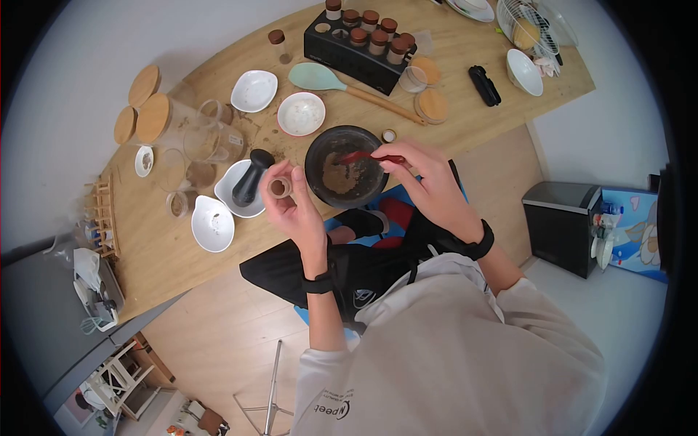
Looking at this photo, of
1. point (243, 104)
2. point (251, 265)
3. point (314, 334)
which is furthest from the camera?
point (251, 265)

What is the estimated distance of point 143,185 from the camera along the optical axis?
440mm

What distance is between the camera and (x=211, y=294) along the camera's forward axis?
132.0 cm

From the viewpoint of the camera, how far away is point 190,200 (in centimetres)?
42.3

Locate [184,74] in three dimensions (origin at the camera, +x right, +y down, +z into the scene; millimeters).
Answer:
(-390, -385, 394)

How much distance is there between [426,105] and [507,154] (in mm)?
1059

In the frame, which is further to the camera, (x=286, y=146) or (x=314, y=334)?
(x=286, y=146)

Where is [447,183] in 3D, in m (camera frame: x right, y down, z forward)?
(0.138, -0.044, 0.241)

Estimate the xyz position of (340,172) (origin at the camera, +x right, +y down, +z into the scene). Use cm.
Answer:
(1.3, -8.7, 39.9)

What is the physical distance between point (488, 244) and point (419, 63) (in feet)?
1.330

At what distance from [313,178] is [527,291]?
0.385m

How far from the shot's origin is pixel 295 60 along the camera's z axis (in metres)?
0.399

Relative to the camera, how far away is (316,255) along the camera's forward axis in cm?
32.2

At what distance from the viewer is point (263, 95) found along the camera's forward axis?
0.403m

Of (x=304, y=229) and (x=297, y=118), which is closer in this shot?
(x=304, y=229)

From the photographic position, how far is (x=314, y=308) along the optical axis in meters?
0.350

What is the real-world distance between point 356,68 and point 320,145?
0.638 feet

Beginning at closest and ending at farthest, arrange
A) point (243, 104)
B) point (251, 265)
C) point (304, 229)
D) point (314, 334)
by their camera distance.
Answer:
point (304, 229) < point (314, 334) < point (243, 104) < point (251, 265)

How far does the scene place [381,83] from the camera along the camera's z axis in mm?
383

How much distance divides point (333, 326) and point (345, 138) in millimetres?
324

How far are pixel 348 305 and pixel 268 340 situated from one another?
1.133m

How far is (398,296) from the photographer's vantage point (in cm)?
40.2
